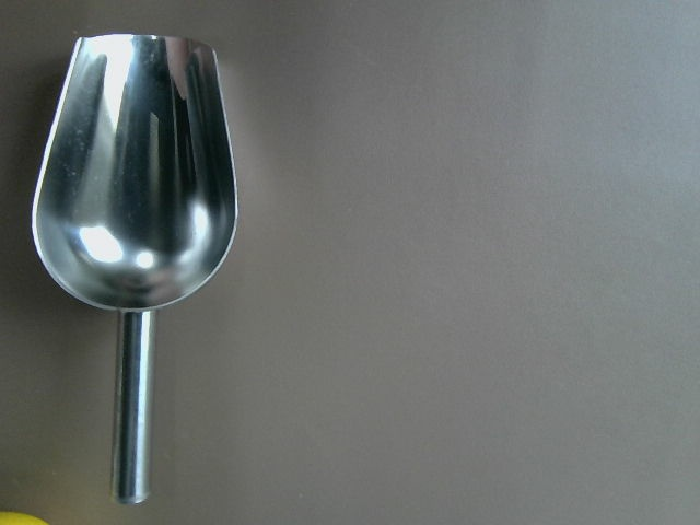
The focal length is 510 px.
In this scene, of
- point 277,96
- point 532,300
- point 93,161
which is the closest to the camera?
point 93,161

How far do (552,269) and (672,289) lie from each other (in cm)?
8.0

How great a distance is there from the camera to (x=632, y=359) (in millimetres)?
322

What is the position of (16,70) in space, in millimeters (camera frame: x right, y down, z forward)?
(-182, -103, 273)

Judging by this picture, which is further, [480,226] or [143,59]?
[480,226]

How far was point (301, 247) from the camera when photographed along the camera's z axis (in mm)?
297

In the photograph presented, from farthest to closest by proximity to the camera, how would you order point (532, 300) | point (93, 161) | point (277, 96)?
1. point (532, 300)
2. point (277, 96)
3. point (93, 161)

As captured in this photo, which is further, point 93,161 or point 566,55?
point 566,55

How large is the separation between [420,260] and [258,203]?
10.1 centimetres

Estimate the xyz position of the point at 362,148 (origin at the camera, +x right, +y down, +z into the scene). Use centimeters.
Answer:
(0.7, -6.5, 29.3)

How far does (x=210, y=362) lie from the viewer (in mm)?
300

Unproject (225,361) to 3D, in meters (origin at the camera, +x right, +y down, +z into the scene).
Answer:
(-0.075, 0.060, 0.300)

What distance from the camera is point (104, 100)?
0.26 meters

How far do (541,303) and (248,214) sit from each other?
0.610 feet

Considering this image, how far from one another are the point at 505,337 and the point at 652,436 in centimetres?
12.3

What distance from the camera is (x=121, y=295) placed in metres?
0.25

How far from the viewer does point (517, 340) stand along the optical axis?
12.36 inches

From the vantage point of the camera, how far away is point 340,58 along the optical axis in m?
0.29

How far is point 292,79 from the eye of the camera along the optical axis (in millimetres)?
286

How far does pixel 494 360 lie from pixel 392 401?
69mm

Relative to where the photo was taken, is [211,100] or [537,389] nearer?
[211,100]

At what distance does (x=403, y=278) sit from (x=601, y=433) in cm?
16.6

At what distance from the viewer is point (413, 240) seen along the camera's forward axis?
0.990 feet
